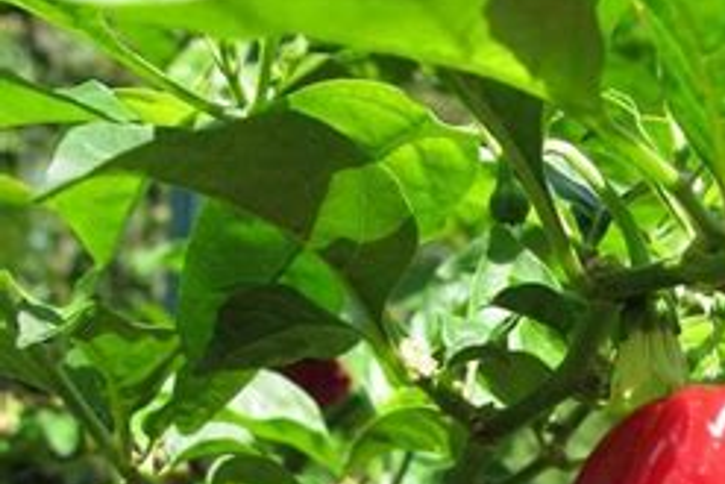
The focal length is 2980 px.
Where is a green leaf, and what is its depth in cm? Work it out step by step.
Pixel: (268, 186)
Edge pixels: (77, 130), (415, 230)
Apparent size = √((415 − 77)² + (230 − 130)²) = 352 px
Physical size ≈ 3.9 cm
Distance = focal length × physical size / apparent size = 2980 × 3.9 / 352 = 33.0 cm
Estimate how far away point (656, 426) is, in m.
0.316
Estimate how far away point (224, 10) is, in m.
0.258
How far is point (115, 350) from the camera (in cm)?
37.8
